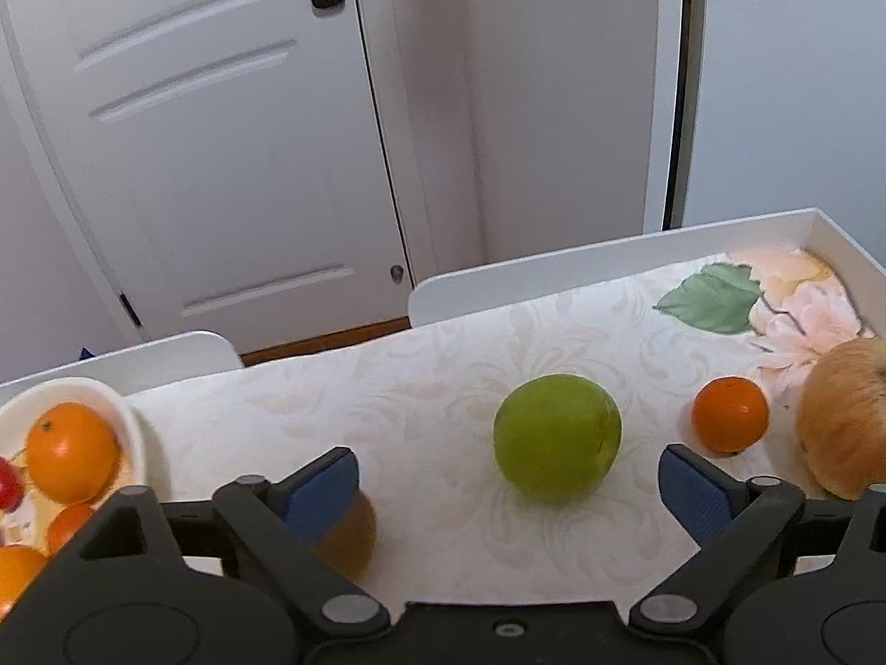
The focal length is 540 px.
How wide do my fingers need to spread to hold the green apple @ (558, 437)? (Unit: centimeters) 5.1
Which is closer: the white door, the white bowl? white bowl
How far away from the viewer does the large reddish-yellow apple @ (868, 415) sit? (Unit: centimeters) 17.5
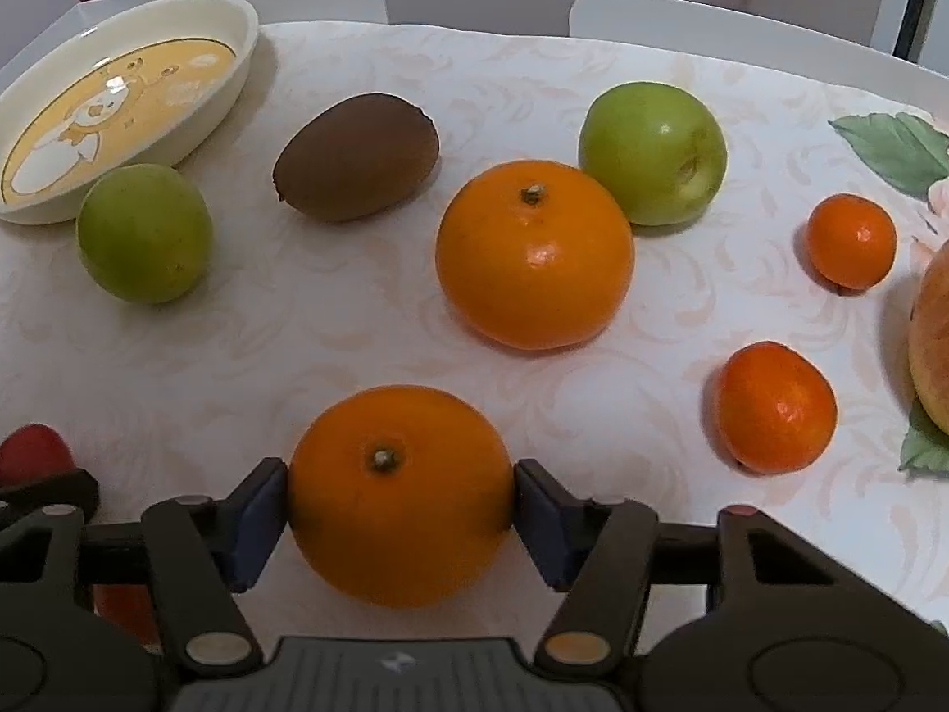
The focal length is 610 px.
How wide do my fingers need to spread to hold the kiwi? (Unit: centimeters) 6.5
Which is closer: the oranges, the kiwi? oranges
